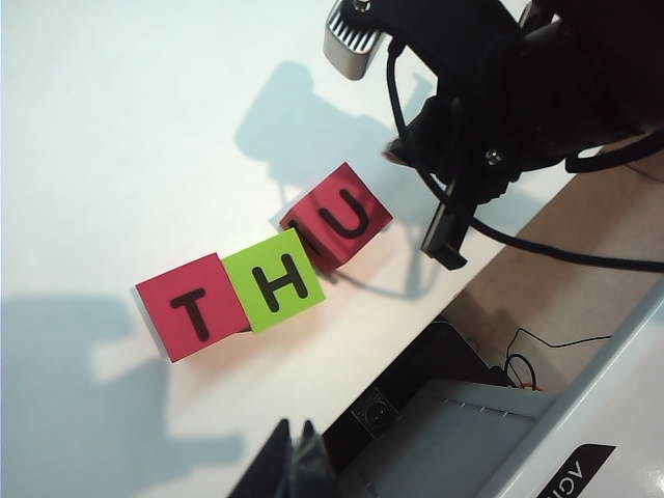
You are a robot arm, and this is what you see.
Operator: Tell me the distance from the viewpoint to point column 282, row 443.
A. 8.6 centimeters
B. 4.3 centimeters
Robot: A
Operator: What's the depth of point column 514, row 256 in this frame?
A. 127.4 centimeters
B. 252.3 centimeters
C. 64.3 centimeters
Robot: A
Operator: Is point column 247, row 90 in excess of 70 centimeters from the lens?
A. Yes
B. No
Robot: B
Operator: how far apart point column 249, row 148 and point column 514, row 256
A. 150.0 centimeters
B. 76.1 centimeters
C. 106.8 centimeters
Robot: C
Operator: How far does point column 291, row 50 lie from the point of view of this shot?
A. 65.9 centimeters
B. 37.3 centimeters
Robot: B
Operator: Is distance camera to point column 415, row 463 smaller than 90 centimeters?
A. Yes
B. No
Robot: A
